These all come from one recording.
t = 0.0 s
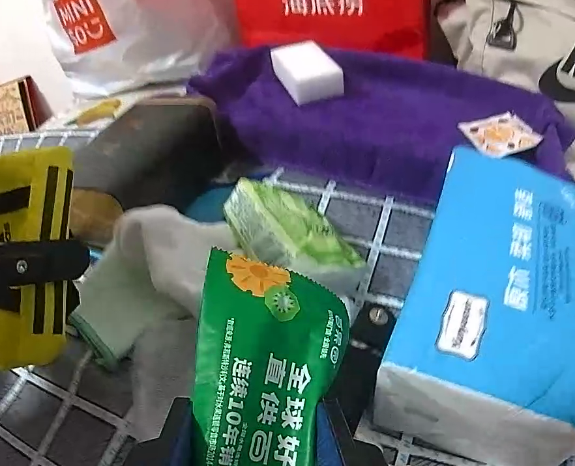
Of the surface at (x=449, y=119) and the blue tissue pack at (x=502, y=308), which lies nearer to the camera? the blue tissue pack at (x=502, y=308)
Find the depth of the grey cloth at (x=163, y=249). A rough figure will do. Depth: 19 cm.
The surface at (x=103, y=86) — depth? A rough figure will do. The camera is 50 cm from the surface at (x=103, y=86).
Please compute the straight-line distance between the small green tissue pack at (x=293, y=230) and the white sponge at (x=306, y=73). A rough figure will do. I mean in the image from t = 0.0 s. Roughly 23 cm.
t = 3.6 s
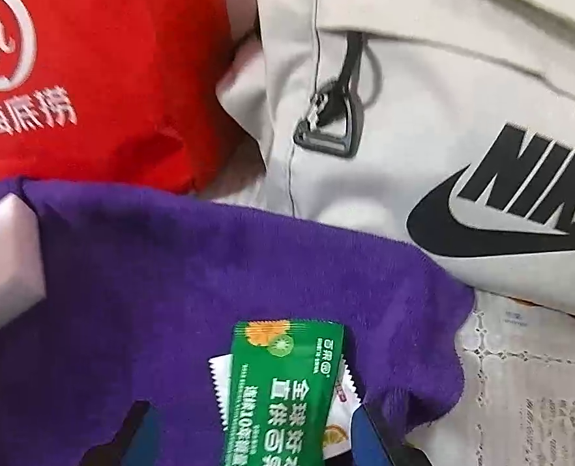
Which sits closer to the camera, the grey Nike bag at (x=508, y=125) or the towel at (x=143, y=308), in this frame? the grey Nike bag
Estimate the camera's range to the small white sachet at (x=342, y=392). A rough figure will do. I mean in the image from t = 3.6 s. Roughly 17 cm.
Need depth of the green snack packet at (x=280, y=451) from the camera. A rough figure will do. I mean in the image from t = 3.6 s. Roughly 15 cm.
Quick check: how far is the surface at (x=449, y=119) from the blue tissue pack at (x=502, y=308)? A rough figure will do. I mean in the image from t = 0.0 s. It comes to 27 cm.
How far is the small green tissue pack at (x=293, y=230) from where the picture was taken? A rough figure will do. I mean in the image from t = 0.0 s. 20 cm from the camera.
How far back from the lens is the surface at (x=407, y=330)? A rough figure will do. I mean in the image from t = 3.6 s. It's 16 cm away.
